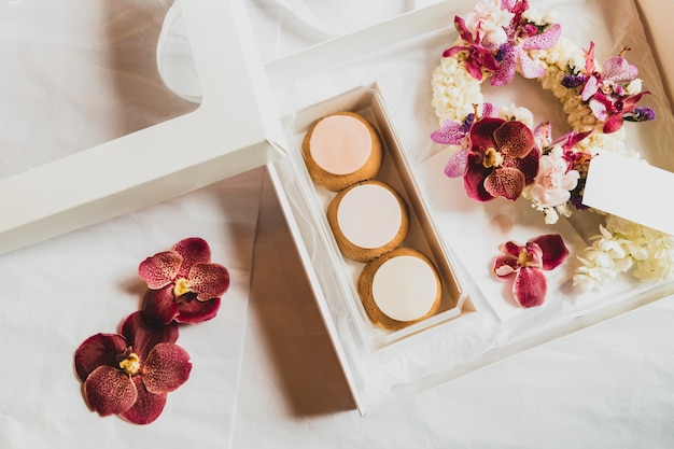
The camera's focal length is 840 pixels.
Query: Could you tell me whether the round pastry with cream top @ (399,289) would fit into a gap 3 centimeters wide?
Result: Nope
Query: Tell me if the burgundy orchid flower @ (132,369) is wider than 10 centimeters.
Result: Nope
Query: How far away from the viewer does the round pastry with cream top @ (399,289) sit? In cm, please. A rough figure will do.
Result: 53 centimeters
